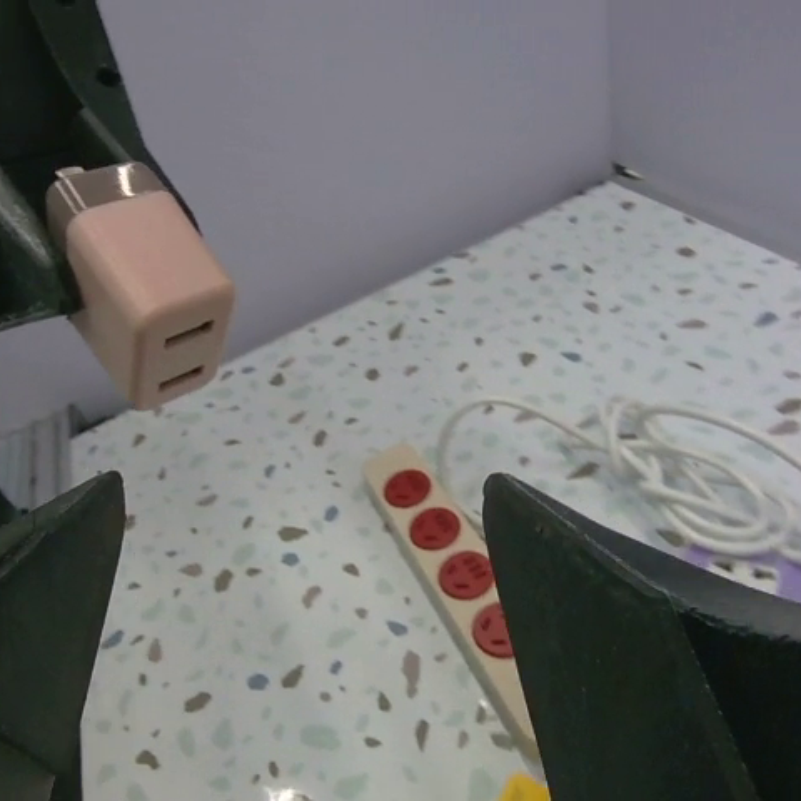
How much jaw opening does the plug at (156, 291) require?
~6 centimeters.

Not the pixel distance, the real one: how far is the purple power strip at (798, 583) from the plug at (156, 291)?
~39 centimeters.

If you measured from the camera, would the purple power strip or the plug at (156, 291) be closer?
The plug.

